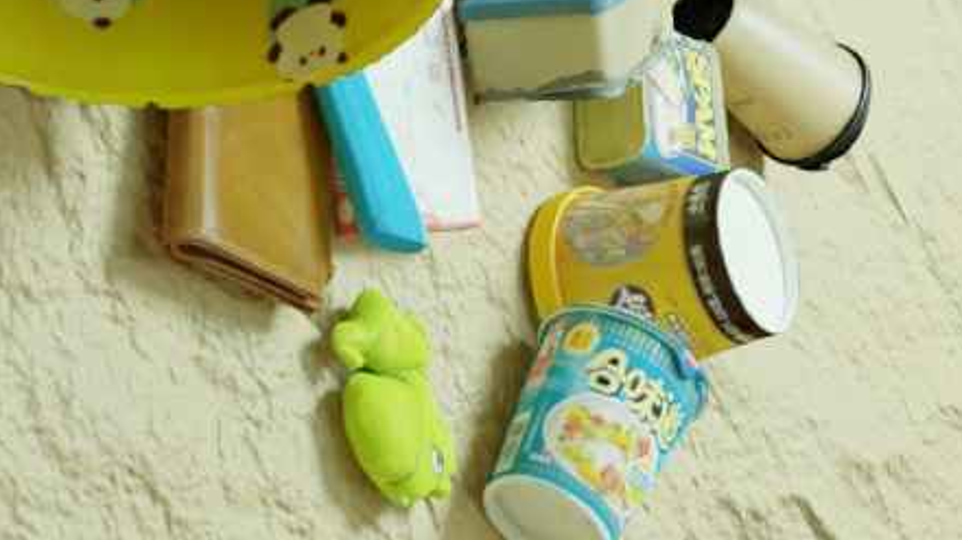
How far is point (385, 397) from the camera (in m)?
0.953
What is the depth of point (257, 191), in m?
0.918
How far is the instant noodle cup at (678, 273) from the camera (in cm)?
112.0
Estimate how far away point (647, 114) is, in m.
1.185
